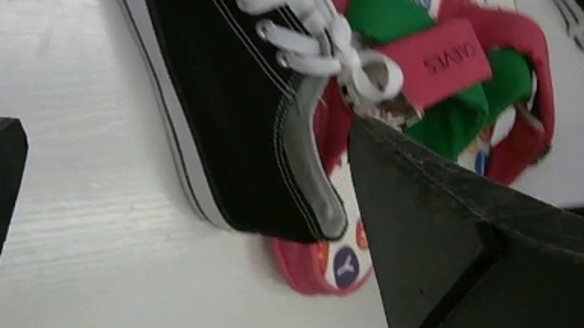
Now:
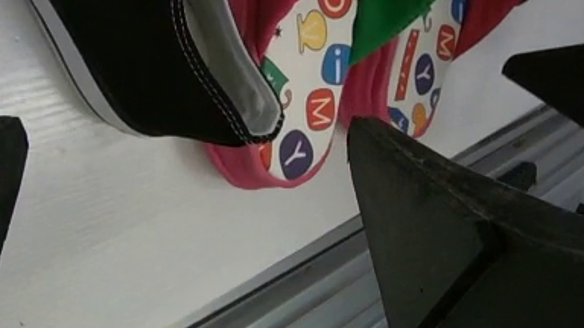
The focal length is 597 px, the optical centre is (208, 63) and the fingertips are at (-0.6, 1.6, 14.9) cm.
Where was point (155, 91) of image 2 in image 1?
[252, 194]
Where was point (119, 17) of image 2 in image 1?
[235, 135]
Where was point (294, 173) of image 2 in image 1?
[344, 284]
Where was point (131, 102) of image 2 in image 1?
[229, 200]
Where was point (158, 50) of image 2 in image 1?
[259, 162]
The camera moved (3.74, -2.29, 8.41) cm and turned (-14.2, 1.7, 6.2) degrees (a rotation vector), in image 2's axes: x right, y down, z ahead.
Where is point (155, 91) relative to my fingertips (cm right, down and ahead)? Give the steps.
In image 1: (252, 194)
Lens distortion: small
Corrected for the turn = (252, 194) rotated by (14.2, -1.7, -6.2) degrees = (239, 40)
Shift in x = 239 - 155 = 84 px
Pixels from centre = 239 - 208 = 31 px
Depth = (focal length * move right - pixels from centre * move ahead) / shift = (597 * 3.74 - 31 * 8.41) / 84 = (2232.78 - 260.71) / 84 = 1972.07 / 84 = 23.5 cm
Right of the camera = (x - centre x) * depth / focal length = (155 - 208) * 23.5 / 597 = -2.1 cm
Down from the camera = (y - centre y) * depth / focal length = (91 - 63) * 23.5 / 597 = 1.1 cm
Offset = (right, down, depth) - fingertips = (-2.1, 1.1, 23.5) - (-0.6, 1.6, 14.9) = (-1.5, -0.5, 8.6) cm
Between the fingers? no
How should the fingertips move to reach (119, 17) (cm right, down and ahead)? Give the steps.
In image 1: (235, 135)
Lens distortion: small
Corrected for the turn = (235, 135) rotated by (14.2, -1.7, -6.2) degrees = (217, -16)
Shift in x = 217 - 119 = 98 px
Pixels from centre = 217 - 208 = 9 px
Depth = (focal length * move right - pixels from centre * move ahead) / shift = (597 * 3.74 - 9 * 8.41) / 98 = (2232.78 - 75.69) / 98 = 2157.09 / 98 = 22.0 cm
Right of the camera = (x - centre x) * depth / focal length = (119 - 208) * 22.0 / 597 = -3.3 cm
Down from the camera = (y - centre y) * depth / focal length = (17 - 63) * 22.0 / 597 = -1.7 cm
Offset = (right, down, depth) - fingertips = (-3.3, -1.7, 22.0) - (-0.6, 1.6, 14.9) = (-2.7, -3.3, 7.1) cm
Between the fingers? no
